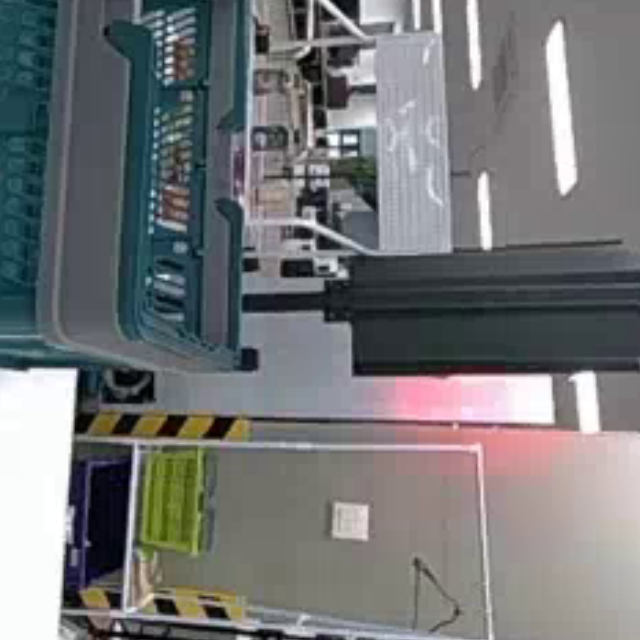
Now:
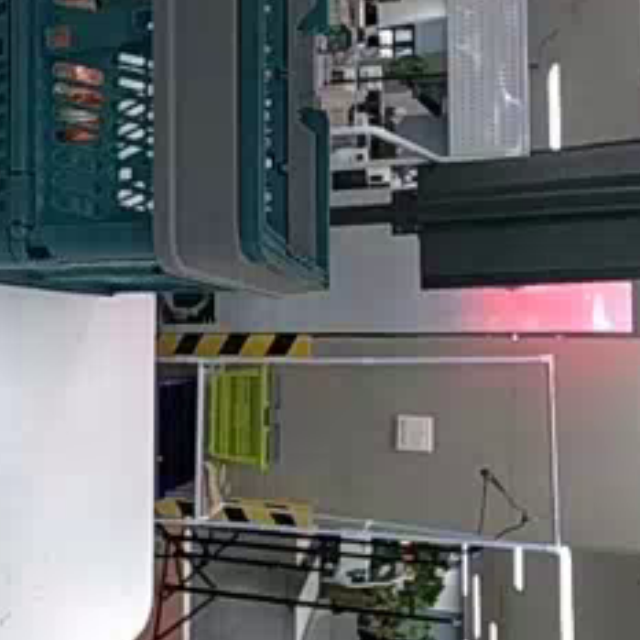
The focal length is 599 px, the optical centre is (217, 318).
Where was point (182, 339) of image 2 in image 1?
[120, 419]
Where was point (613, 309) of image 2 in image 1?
[538, 401]
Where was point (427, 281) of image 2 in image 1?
[358, 368]
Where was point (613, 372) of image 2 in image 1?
[537, 462]
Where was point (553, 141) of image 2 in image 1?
[485, 242]
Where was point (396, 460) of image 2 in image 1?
[331, 548]
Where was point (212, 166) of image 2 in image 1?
[96, 247]
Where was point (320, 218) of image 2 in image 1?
[231, 302]
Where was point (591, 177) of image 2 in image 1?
[505, 275]
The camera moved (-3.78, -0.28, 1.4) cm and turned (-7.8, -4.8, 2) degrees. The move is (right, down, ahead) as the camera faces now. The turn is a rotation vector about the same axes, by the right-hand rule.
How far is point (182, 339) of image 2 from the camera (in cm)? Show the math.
Same point in image 1: (120, 419)
Lens distortion: small
Corrected for the turn = (120, 419) rotated by (7.8, 4.8, -2) degrees = (174, 338)
Disparity in x = 174 - 182 = -8 px, too small to triangulate
Depth ≈ 236.6 cm
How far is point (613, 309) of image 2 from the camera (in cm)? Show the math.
Same point in image 1: (538, 401)
Lens distortion: small
Corrected for the turn = (538, 401) rotated by (7.8, 4.8, -2) degrees = (604, 308)
Disparity in x = 604 - 613 = -9 px, too small to triangulate
Depth ≈ 195.8 cm
